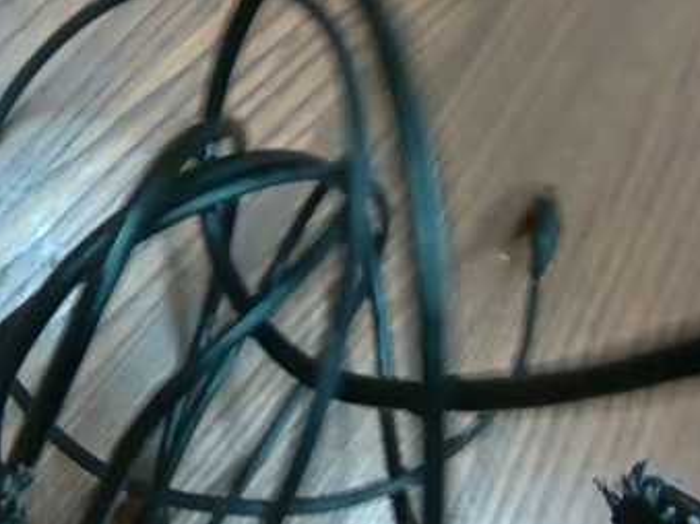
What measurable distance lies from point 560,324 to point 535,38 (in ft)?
0.405

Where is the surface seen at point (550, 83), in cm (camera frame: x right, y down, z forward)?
(8.5, -7.6, 29.0)

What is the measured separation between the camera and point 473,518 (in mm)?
240

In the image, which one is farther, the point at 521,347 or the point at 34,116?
the point at 521,347

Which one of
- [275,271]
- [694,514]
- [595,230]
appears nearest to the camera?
[694,514]

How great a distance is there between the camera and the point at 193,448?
0.208m

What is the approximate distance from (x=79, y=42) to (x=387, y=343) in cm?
14.5

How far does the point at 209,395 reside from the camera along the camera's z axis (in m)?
0.211

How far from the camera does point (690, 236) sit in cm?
30.4

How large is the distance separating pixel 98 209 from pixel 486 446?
0.159 metres

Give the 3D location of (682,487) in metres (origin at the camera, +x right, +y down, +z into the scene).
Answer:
(0.137, 0.093, 0.278)

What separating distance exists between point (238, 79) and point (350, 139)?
0.148ft

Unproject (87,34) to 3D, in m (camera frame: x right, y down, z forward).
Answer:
(-0.087, -0.075, 0.219)

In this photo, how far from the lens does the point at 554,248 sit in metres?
0.274

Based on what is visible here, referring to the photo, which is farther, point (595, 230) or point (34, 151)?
point (595, 230)

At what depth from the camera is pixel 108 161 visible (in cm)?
21.4

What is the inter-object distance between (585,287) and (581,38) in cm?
11.3

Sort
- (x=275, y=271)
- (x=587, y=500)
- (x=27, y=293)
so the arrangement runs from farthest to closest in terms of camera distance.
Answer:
(x=587, y=500) > (x=275, y=271) > (x=27, y=293)

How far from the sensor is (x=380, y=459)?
231 mm

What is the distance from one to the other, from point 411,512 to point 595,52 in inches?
8.39

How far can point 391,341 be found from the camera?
9.44 inches

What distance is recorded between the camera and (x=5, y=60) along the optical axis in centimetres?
20.8

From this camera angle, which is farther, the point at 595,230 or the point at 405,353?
the point at 595,230
